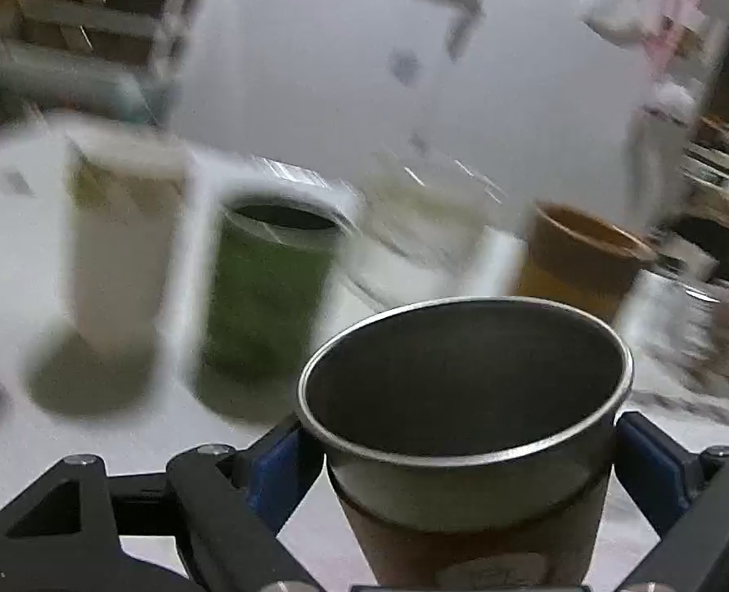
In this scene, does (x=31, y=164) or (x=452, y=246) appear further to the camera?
(x=31, y=164)

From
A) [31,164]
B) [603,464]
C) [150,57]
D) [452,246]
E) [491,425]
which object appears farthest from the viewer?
[150,57]

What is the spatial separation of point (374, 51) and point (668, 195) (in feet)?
2.46

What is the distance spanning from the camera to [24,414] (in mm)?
243

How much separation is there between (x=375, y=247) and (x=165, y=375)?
12.7 cm

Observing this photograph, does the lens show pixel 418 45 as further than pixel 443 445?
Yes

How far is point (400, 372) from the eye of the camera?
0.17 metres

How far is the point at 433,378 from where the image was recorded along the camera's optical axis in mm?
173

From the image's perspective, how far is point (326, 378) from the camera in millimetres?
154

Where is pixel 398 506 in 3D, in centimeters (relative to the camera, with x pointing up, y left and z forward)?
(-4.2, -0.6, 11.8)

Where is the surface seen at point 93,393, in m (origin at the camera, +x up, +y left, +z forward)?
(-0.047, 0.132, 0.272)

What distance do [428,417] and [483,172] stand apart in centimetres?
119.0

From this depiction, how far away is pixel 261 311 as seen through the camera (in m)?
0.30

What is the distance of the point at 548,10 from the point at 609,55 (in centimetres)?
16.9

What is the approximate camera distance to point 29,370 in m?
0.27

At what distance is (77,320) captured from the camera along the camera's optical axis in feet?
0.98

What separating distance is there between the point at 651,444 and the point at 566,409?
0.04m

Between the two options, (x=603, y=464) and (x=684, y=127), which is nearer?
(x=603, y=464)

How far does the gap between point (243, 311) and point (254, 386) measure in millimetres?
41

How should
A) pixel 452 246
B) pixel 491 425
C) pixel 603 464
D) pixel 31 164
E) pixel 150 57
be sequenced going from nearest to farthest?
pixel 603 464 → pixel 491 425 → pixel 452 246 → pixel 31 164 → pixel 150 57

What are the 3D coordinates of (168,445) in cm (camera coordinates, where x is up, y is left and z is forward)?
(-6.5, 8.8, 25.7)

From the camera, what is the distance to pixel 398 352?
0.17 metres

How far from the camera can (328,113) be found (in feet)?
4.15
